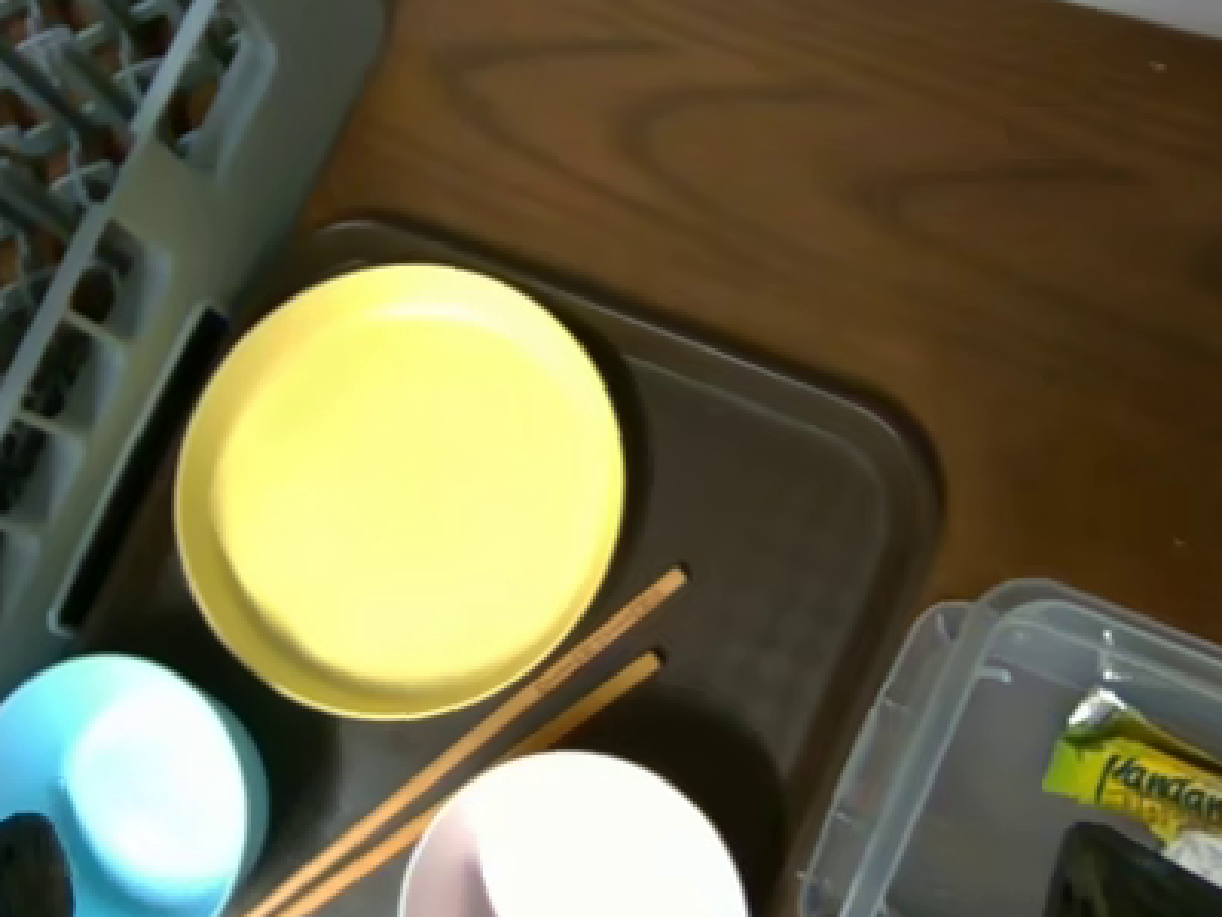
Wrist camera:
<question>Can the hand, opened 3.8 inches, get around the plate? (yes/no)</question>
<answer>No.</answer>
<question>How far is the plate from where the picture was taken?</question>
<answer>16.5 inches.</answer>
